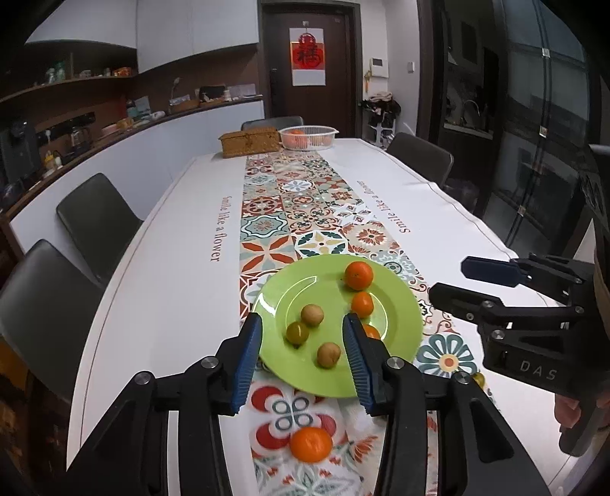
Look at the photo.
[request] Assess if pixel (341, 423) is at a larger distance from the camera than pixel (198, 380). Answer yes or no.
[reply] Yes.
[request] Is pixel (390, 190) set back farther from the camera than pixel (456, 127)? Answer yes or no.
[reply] No.
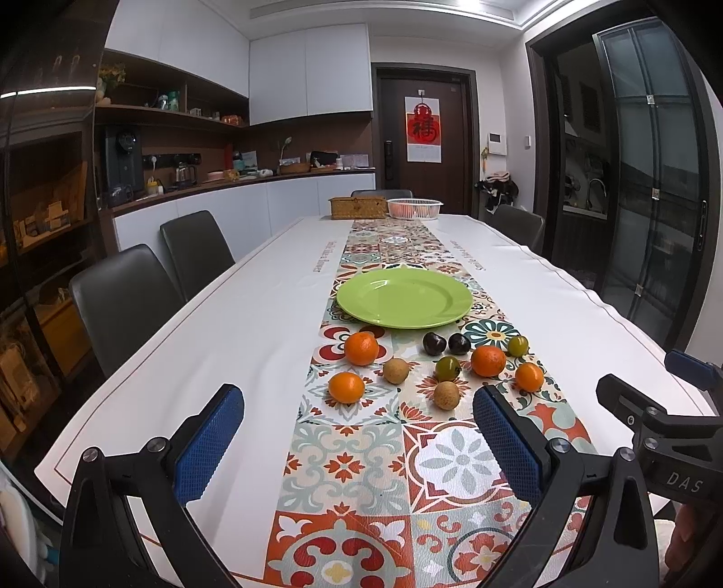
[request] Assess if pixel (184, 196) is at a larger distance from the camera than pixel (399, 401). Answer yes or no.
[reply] Yes.
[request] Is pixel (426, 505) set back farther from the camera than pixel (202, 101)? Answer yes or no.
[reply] No.
